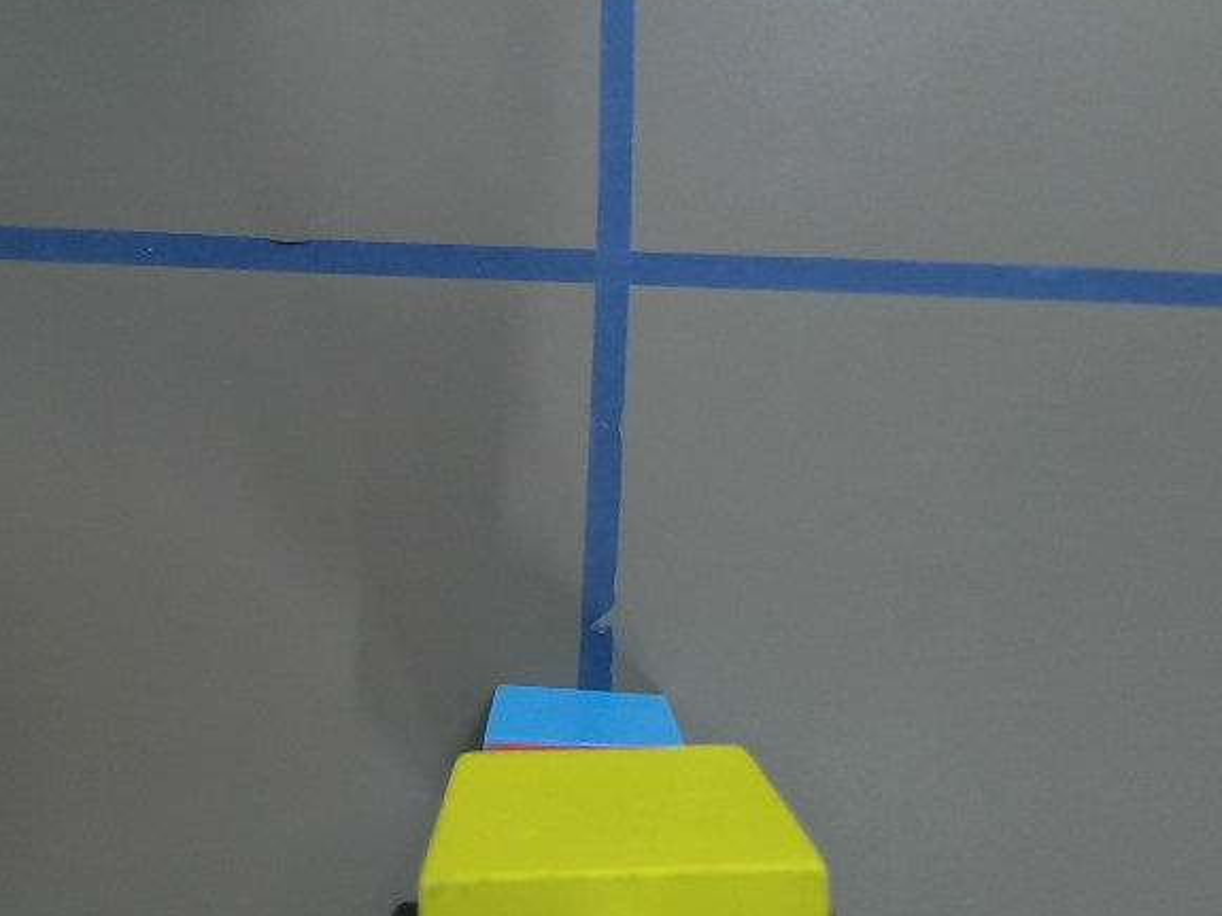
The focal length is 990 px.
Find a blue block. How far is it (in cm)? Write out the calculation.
Location: (585, 713)
Edges: (487, 717), (672, 715)
Apparent size = sqrt((672 - 487)^2 + (717 - 715)^2) = 185 px
Actual size ≈ 5.0 cm
Distance = focal length * actual size / apparent size = 990 * 5.0 / 185 = 26.8 cm
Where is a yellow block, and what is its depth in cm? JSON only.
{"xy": [625, 836], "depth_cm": 14.8}
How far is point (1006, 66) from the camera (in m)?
0.288
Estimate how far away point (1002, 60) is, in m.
0.288
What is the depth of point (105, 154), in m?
0.290
